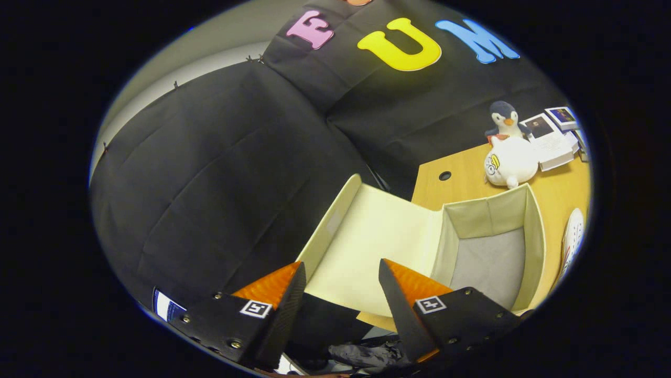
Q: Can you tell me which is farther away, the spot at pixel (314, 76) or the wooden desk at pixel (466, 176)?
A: the spot at pixel (314, 76)
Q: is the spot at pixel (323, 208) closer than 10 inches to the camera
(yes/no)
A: no
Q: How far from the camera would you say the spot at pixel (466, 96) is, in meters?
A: 0.44 meters
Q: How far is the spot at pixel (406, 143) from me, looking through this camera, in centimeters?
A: 79 centimeters
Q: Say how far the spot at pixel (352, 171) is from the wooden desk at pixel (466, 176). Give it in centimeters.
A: 55 centimeters
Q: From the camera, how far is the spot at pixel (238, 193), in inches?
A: 21 inches
